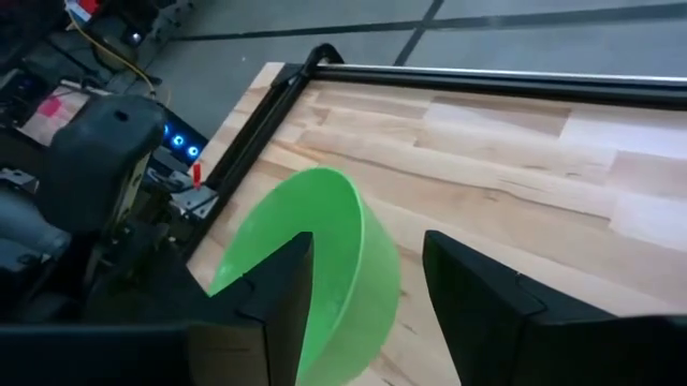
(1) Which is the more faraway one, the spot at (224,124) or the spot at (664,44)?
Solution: The spot at (664,44).
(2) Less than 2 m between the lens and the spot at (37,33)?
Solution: No.
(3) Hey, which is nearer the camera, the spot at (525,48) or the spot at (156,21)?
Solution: The spot at (525,48).
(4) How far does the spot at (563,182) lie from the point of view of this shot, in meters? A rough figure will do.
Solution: 0.4 m.
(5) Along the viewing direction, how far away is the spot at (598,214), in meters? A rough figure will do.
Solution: 0.3 m.
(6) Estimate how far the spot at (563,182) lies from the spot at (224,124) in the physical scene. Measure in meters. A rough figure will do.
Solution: 0.6 m.
